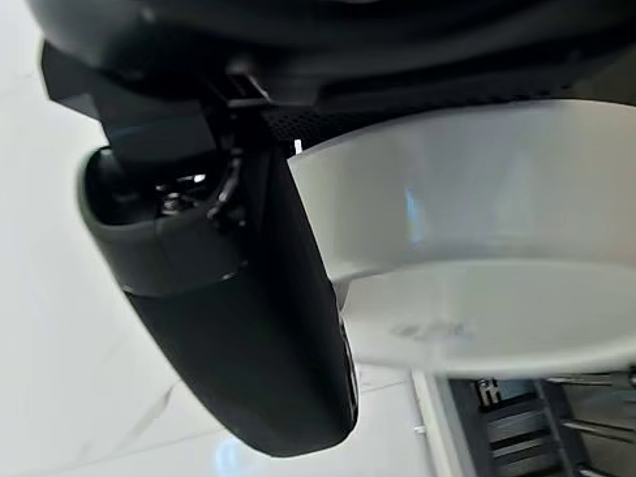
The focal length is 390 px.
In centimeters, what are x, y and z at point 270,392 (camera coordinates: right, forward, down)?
(-0.9, 7.3, 2.9)

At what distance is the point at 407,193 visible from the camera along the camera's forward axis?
0.088 m

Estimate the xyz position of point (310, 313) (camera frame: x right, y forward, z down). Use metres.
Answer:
(-0.001, 0.068, 0.013)

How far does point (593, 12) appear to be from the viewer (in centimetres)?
4.2

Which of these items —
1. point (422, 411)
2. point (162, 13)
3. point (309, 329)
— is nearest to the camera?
point (162, 13)

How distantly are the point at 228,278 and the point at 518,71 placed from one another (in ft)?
0.161

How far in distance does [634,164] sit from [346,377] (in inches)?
3.12

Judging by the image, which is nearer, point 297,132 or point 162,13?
point 162,13

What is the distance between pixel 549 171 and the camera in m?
0.082

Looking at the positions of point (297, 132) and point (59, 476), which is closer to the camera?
point (297, 132)

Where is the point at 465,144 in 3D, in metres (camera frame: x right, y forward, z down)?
(0.032, 0.084, -0.020)

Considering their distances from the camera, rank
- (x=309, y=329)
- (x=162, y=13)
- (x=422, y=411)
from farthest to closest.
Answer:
(x=422, y=411) → (x=309, y=329) → (x=162, y=13)

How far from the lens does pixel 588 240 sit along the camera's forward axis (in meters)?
0.082

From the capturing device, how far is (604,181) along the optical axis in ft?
0.273

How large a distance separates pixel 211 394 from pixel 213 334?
16 mm

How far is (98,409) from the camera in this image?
1.653ft

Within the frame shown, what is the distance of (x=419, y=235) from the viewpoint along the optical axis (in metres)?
0.087

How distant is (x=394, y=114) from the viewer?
8.7 cm

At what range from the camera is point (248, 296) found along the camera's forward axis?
6.0cm

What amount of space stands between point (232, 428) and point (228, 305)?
0.110 ft

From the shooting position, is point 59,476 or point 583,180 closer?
point 583,180

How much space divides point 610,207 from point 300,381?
0.076 m

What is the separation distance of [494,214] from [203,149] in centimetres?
6.1
